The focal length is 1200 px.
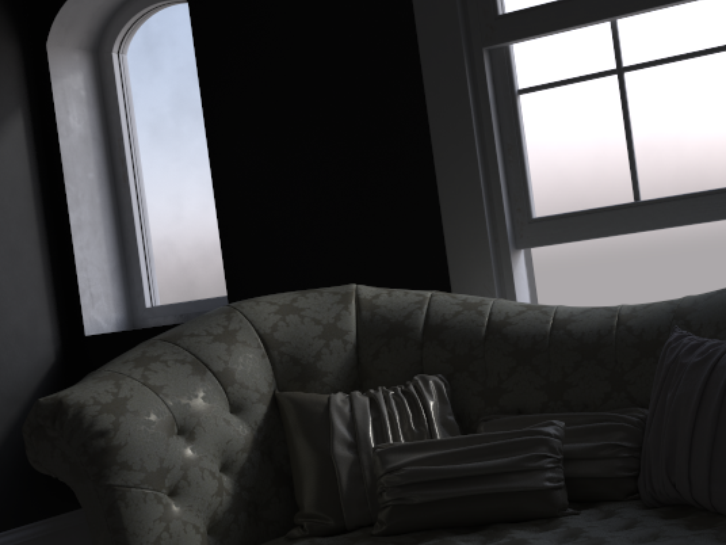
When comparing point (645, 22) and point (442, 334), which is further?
point (645, 22)

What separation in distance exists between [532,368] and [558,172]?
915mm

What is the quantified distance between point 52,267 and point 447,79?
220 cm

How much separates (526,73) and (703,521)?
193 cm

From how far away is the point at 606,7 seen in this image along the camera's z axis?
13.0ft

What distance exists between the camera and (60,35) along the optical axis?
18.3 ft

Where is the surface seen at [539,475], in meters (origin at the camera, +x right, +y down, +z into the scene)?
(0.46, 0.53, 3.09)

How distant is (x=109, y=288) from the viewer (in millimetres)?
5653

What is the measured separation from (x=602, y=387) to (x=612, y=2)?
1351mm

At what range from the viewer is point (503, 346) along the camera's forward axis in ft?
11.8

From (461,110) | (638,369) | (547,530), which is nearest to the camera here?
(547,530)

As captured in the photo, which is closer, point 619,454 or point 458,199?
point 619,454

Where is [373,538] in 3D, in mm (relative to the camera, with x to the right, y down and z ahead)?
(28, 699, 3162)

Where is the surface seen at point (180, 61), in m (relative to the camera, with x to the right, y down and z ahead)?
(-0.82, -0.95, 5.55)

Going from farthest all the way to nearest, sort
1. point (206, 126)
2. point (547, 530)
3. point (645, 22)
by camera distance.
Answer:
1. point (206, 126)
2. point (645, 22)
3. point (547, 530)

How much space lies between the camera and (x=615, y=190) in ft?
13.3

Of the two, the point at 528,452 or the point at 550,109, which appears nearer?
the point at 528,452

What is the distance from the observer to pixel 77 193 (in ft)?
18.3

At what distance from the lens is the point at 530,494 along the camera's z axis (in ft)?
10.1

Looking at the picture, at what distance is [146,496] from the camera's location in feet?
10.5

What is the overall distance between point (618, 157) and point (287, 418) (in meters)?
1.44

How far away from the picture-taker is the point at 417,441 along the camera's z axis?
3.27 meters

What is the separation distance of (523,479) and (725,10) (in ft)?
5.71
